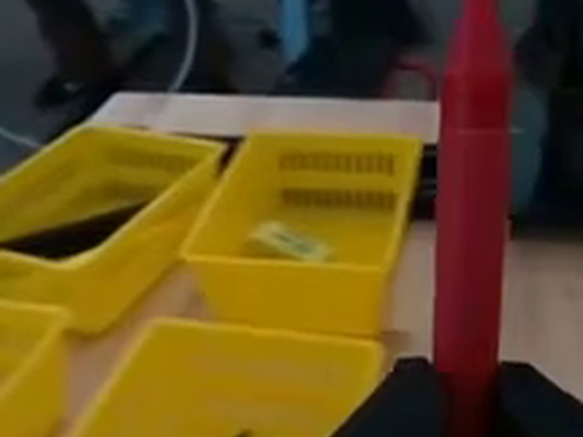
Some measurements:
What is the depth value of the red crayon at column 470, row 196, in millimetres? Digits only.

93

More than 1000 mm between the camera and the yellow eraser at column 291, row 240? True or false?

false

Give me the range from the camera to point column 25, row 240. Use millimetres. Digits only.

549

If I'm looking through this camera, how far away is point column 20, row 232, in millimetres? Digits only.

560

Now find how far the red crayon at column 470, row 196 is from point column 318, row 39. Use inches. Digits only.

106.3

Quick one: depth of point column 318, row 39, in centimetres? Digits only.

273.7

